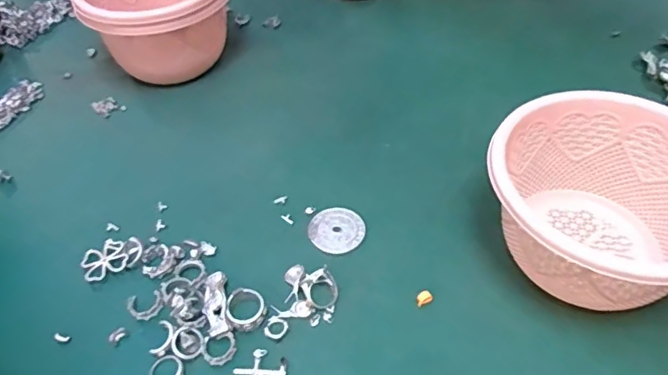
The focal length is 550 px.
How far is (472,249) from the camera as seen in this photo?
1.346 feet

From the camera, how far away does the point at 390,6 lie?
64.1cm

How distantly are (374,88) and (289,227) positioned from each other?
18.2 cm

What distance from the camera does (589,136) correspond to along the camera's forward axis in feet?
1.33

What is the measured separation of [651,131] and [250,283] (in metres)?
0.30

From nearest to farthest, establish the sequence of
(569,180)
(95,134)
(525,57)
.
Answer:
(569,180) < (95,134) < (525,57)

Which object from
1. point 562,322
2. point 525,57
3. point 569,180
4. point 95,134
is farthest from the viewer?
point 525,57

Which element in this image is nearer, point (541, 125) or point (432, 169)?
point (541, 125)

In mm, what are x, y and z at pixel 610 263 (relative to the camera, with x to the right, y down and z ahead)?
(155, 42, 313)

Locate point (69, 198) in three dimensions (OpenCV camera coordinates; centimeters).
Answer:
(-22.5, 0.9, 45.9)

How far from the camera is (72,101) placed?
0.54 metres

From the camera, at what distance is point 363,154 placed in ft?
1.57

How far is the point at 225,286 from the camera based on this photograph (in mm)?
387

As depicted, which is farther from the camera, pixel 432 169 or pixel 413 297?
pixel 432 169

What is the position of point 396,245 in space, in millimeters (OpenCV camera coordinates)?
(46, 43, 415)

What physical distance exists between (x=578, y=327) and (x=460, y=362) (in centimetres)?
8.2

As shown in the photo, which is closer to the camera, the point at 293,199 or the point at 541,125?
the point at 541,125

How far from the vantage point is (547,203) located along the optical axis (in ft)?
1.41

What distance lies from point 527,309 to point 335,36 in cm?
36.1

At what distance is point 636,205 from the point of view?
1.355ft

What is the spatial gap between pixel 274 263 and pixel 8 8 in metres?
0.52

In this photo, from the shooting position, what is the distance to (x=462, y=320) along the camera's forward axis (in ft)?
1.22

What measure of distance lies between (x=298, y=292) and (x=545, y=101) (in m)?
0.22
